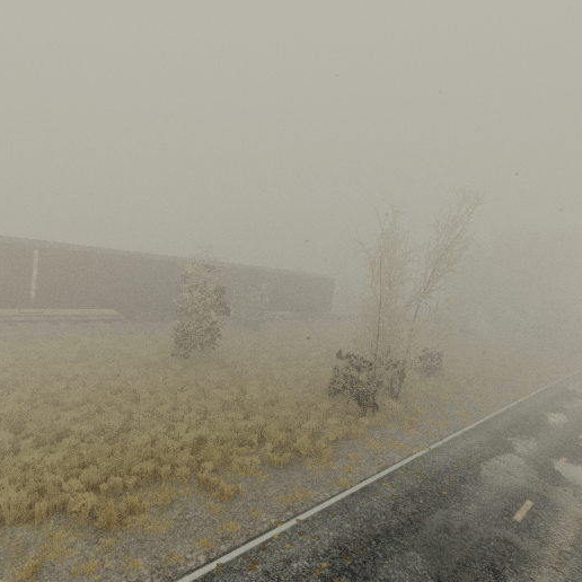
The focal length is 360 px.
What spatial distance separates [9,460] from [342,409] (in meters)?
12.0

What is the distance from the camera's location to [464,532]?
935 cm

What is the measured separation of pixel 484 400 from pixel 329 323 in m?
19.6

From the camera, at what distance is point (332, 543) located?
8515mm

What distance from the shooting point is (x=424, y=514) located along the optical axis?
990 centimetres

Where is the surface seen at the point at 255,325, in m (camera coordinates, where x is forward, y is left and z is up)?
(32.66, 3.14, -3.19)

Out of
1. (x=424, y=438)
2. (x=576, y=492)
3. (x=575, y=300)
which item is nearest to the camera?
(x=576, y=492)

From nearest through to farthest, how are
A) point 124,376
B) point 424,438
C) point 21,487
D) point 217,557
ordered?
1. point 217,557
2. point 21,487
3. point 424,438
4. point 124,376

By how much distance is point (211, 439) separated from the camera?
12.9 meters

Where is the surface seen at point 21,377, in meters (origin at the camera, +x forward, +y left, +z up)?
(15.12, 10.96, -3.57)

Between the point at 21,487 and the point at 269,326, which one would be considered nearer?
the point at 21,487

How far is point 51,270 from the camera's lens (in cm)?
2190

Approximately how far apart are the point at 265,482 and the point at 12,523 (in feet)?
20.0

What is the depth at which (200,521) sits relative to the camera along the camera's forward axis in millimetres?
8980

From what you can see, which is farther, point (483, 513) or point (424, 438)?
point (424, 438)

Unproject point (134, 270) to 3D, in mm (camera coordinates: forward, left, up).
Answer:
(25173, 10653, 1364)

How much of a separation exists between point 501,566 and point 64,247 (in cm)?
2503

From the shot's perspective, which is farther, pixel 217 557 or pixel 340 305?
pixel 340 305
